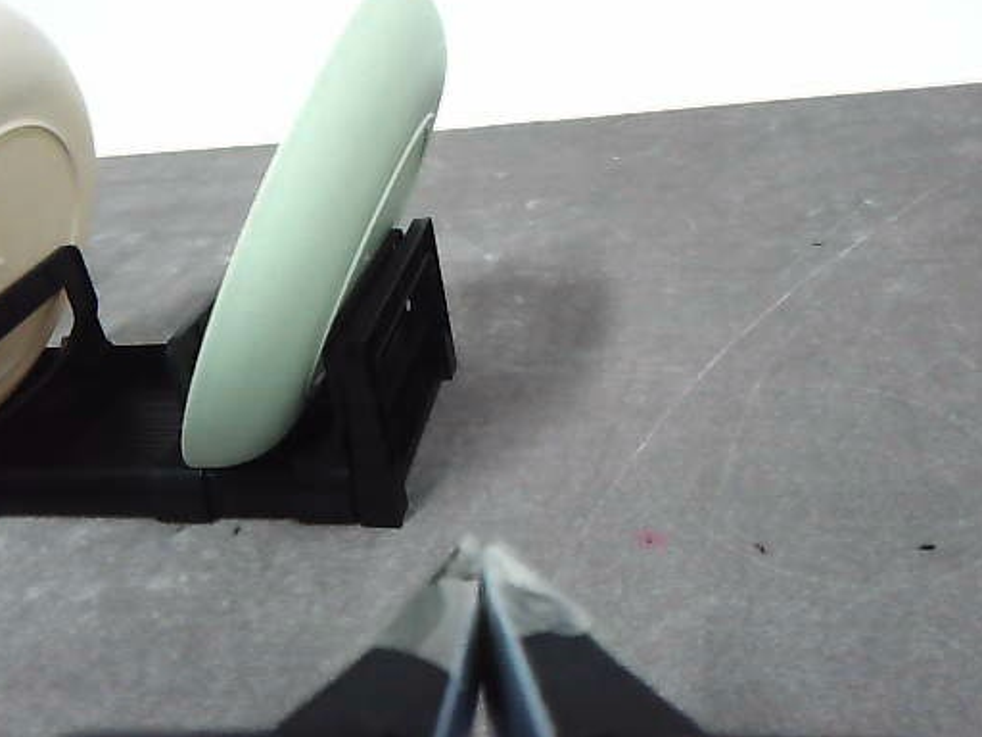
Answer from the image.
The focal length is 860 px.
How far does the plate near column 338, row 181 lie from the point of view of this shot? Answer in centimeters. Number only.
24.9
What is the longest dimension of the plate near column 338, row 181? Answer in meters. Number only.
0.173
